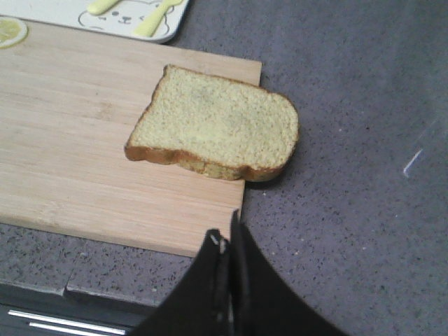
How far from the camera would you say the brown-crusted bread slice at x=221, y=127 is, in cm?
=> 30.7
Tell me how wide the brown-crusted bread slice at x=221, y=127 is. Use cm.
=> 13.7
